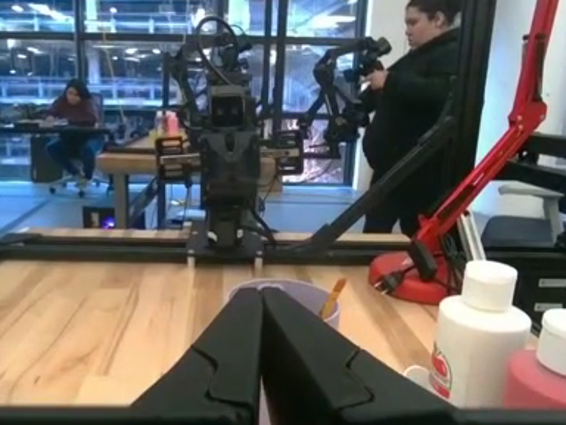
Prompt: How far back is pixel (239, 223) relative to pixel (467, 325), as seen by the camera? (Unit: inches)
Response: by 18.8 inches

Prompt: Judging from the image, how far is pixel (59, 65) from pixel (58, 312)? (Unit: inches)
Response: It comes to 179.2 inches.

Prompt: Find the distance between pixel (226, 0) and the camera. (Unit: inches)
Response: Its depth is about 176.2 inches.

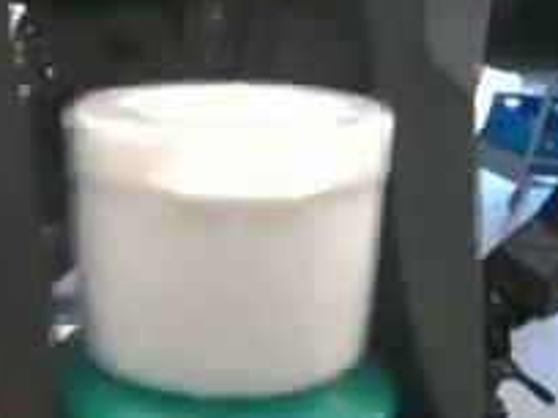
Prompt: How far back is pixel (332, 42) relative to pixel (258, 192), as seen by the camera? (Unit: inches)
Response: by 1.4 inches

Prompt: Judging from the image, how far is pixel (258, 192) from pixel (433, 20)? (Unit: inches)
Response: It comes to 1.8 inches.

Prompt: Find the distance between pixel (304, 39) and the camera. (Unit: inches)
Response: Its depth is about 4.3 inches.

